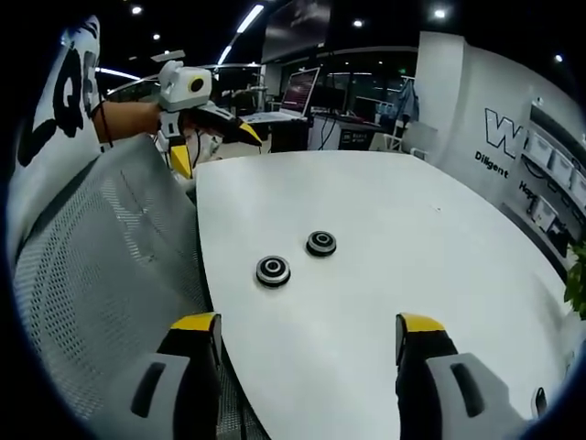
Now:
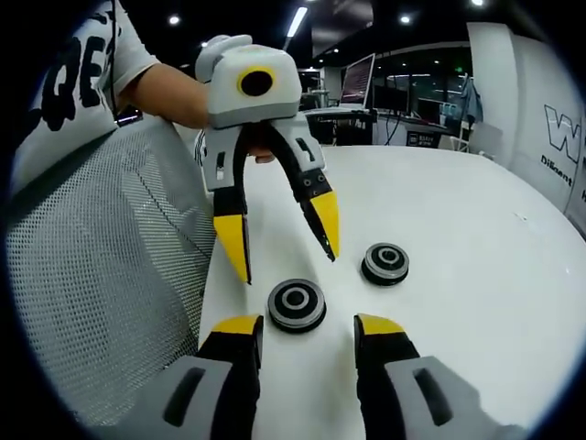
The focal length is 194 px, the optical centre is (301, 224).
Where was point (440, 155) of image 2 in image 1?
[372, 156]
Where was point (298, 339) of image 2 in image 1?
[277, 291]
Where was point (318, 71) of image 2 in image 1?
[259, 67]
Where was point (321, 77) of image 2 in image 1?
[262, 73]
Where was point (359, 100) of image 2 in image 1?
[299, 108]
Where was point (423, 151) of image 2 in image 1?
[355, 154]
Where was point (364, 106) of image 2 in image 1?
[304, 114]
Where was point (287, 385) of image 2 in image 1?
[278, 318]
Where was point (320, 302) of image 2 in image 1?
[286, 266]
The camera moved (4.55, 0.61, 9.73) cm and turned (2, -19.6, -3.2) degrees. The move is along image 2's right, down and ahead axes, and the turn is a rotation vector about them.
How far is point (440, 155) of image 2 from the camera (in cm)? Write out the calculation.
In image 1: (372, 156)
Lens distortion: too large to triangulate
Depth by eye: about 53.0 cm
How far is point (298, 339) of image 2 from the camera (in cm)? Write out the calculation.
In image 1: (277, 291)
Lens distortion: too large to triangulate
Depth by eye: about 12.3 cm
